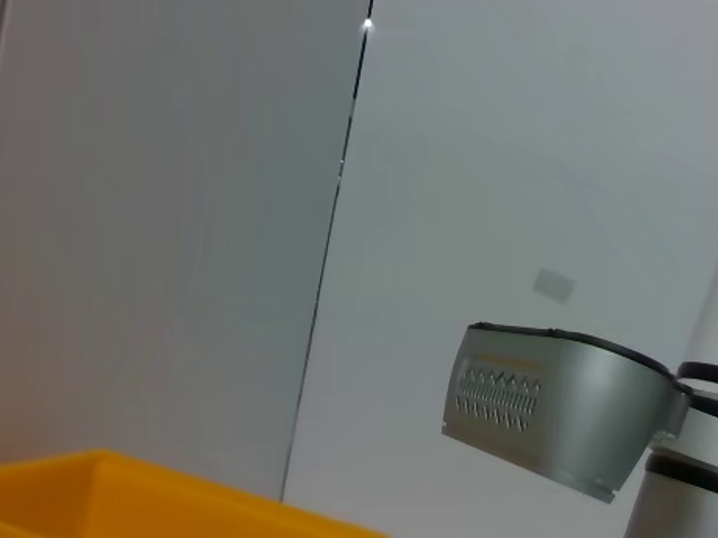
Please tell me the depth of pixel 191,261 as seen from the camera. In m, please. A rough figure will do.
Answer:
0.63
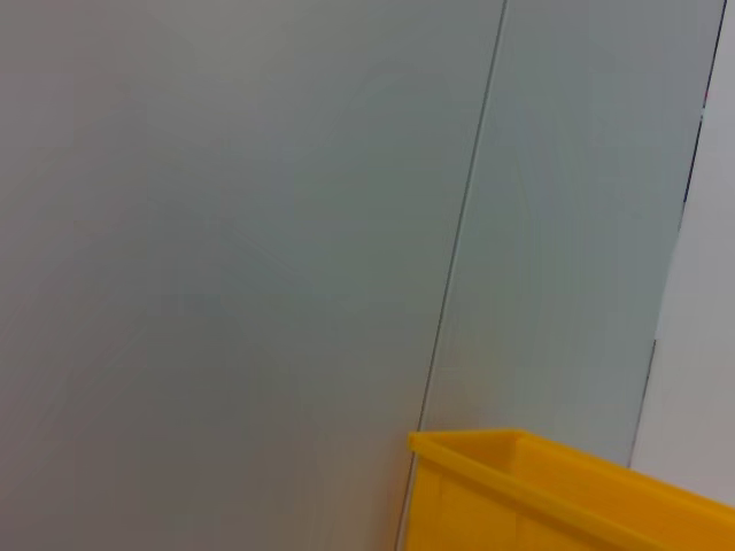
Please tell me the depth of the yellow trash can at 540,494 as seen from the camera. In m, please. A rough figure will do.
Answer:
0.42
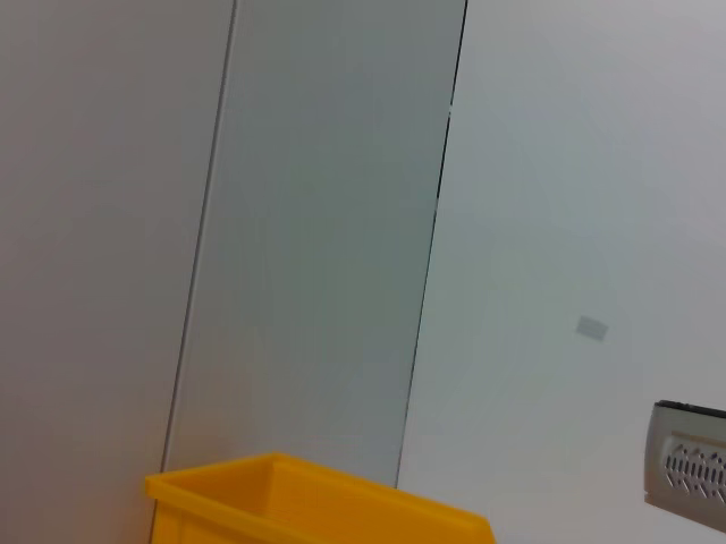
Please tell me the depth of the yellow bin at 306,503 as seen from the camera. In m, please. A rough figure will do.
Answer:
0.53
